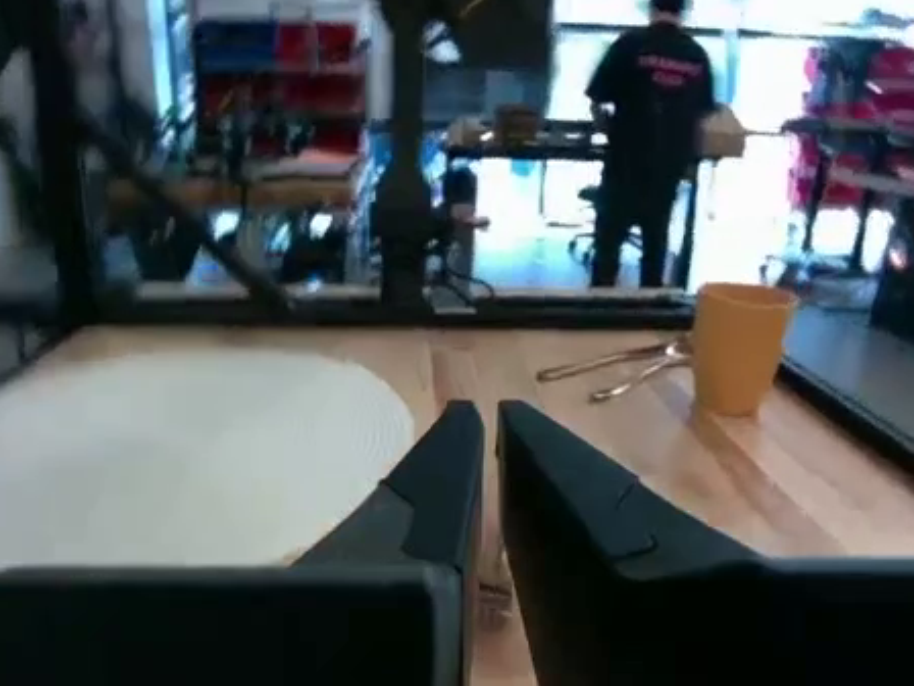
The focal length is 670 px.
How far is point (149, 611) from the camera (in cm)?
3.3
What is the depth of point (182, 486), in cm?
43.6
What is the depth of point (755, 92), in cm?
447.0
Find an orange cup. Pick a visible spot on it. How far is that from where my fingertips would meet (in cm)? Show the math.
Where the fingertips would meet: at (509, 431), depth ≈ 10.9 cm
Orange cup: at (743, 311), depth ≈ 53.1 cm
Ahead = object depth - fingertip depth = 53.1 - 10.9 = 42.2 cm
Right of the fingertips ≈ 22.9 cm
Down from the fingertips ≈ -2.4 cm
Total distance = √(ahead² + right² + down²) = √(42.2² + 22.9² + (-2.4)²) = 48.1 cm
